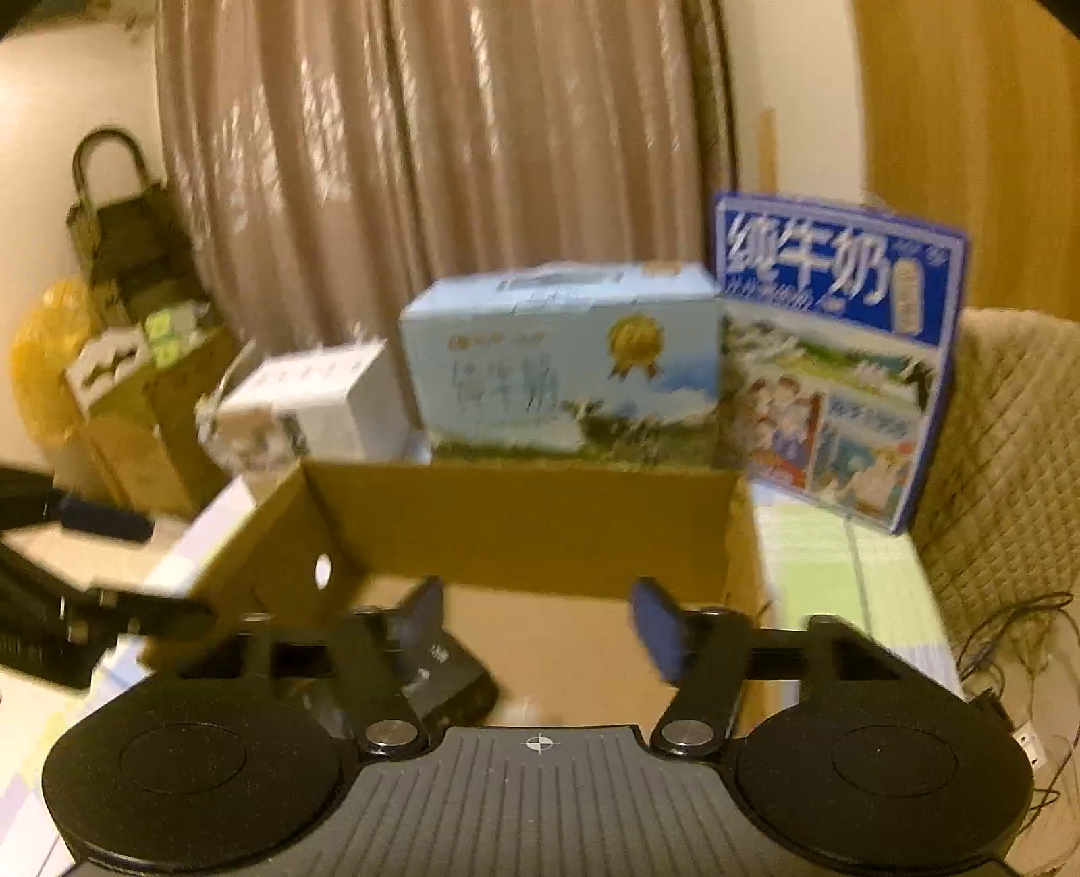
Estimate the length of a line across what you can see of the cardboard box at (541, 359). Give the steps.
True size ≈ 27.1 cm
Endpoints: (408, 356), (719, 365)
Size in the image = √((719 - 408)² + (365 - 356)²) = 311 px
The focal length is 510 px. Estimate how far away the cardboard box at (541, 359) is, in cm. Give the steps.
Distance = focal length × true size / size in the image = 510 × 27.1 / 311 = 44.4 cm
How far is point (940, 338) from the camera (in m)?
0.288
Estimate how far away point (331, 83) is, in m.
1.051
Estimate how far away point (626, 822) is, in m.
0.042
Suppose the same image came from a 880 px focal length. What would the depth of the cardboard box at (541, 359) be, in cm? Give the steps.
Distance = focal length × true size / size in the image = 880 × 27.1 / 311 = 76.7 cm
